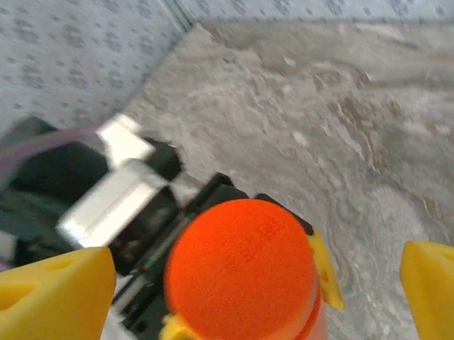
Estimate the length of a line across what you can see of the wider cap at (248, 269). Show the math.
Actual size: about 4.9 cm
Edges: (166, 269), (315, 269)
Size in the image = 315 - 166 = 149 px
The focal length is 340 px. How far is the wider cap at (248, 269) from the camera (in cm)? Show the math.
Distance from the camera = focal length * actual size / size in the image = 340 * 4.9 / 149 = 11.2 cm
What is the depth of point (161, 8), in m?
0.850
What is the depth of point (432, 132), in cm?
42.4
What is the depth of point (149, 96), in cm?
74.5
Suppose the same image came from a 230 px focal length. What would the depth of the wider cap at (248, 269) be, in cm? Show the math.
Distance from the camera = focal length * actual size / size in the image = 230 * 4.9 / 149 = 7.6 cm
